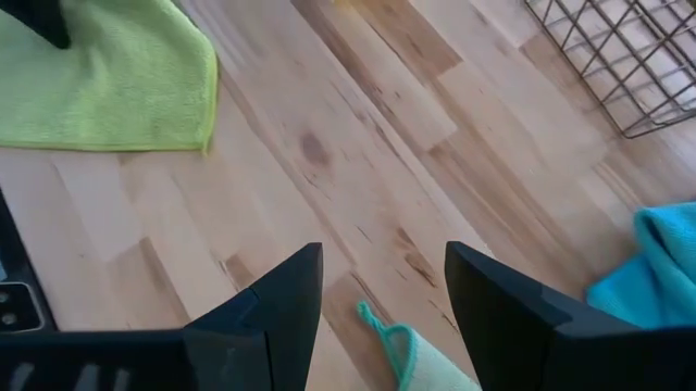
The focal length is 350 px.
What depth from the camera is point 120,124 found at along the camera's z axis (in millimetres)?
320

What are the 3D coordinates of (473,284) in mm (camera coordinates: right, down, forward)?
(29, 21, 86)

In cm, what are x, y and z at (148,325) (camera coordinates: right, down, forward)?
(-16.2, 10.1, 27.3)

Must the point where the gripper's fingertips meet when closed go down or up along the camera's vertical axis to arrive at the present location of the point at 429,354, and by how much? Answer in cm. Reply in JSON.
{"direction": "down", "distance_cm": 8.7}

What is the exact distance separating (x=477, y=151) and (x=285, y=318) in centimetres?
25.7

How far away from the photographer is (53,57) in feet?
1.123

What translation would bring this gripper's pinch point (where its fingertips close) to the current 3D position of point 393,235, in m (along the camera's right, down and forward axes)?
(0.019, 0.012, 0.168)

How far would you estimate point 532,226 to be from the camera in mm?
271

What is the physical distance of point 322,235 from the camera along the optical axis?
0.281 m

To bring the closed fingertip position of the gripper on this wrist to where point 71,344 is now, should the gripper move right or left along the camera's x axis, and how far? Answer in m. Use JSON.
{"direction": "left", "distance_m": 0.039}

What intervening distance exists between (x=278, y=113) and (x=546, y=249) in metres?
0.244

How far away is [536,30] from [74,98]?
43.1cm

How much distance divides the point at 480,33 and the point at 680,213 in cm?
20.7

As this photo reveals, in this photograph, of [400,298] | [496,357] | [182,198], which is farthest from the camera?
[182,198]

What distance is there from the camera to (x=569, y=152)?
11.14 inches

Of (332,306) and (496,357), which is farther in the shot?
(332,306)

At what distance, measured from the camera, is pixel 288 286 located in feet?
0.244

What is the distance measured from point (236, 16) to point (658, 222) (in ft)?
1.256

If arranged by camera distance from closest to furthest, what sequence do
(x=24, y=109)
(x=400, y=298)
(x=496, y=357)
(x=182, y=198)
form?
(x=496, y=357), (x=400, y=298), (x=182, y=198), (x=24, y=109)

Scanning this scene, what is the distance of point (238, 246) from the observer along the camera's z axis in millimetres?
284

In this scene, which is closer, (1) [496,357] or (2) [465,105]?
(1) [496,357]

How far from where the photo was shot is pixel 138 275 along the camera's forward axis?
0.284m

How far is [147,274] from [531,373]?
299 millimetres

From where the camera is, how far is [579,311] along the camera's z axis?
0.212 ft

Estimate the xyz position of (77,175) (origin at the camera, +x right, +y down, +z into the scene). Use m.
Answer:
(-0.247, -0.018, 0.310)

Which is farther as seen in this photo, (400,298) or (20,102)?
(20,102)

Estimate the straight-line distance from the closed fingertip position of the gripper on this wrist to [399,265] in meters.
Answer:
0.167
